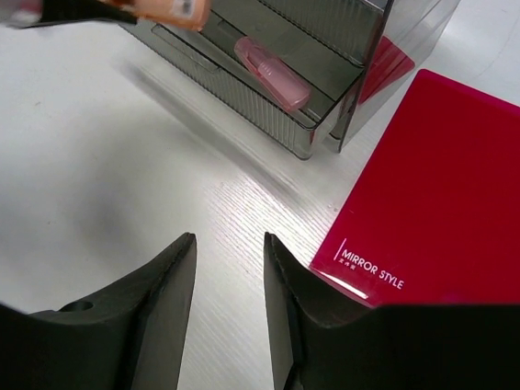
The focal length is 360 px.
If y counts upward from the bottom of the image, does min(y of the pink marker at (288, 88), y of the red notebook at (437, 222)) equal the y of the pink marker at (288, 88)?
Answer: No
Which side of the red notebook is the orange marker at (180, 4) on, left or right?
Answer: Left
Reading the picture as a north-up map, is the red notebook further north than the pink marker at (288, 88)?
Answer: No
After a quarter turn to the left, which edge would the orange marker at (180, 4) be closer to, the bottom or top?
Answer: Bottom
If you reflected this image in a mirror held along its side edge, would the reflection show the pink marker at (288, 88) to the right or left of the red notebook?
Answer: Right
